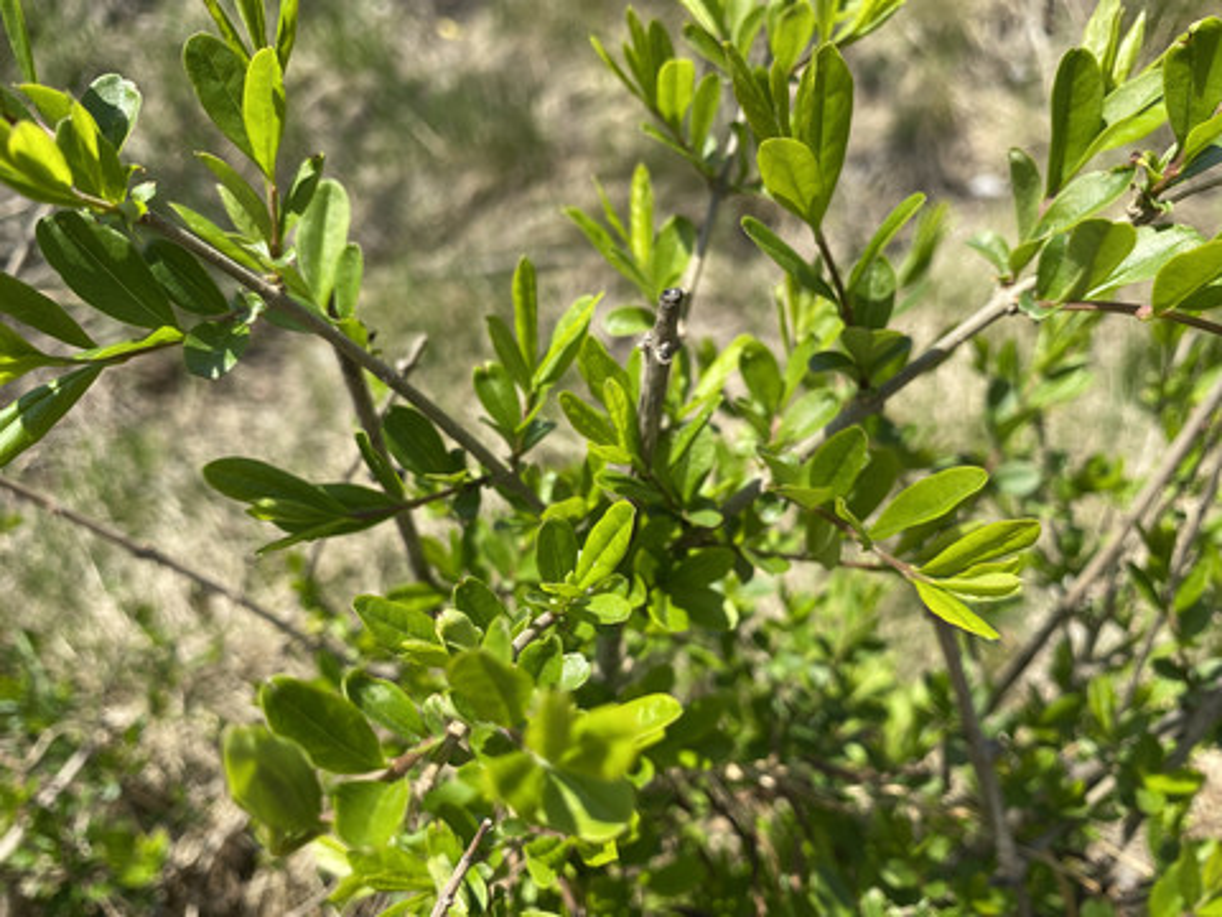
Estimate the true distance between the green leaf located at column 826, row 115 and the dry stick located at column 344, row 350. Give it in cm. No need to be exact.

Approximately 11 centimetres.

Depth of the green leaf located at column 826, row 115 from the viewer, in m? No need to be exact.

It's about 0.25 metres away.

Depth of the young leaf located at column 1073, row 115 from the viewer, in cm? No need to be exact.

Close to 27 centimetres.

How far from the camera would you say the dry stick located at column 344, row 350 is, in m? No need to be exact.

0.27 metres.

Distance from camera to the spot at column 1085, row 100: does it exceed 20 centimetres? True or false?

true

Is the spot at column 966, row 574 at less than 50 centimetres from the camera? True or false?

true

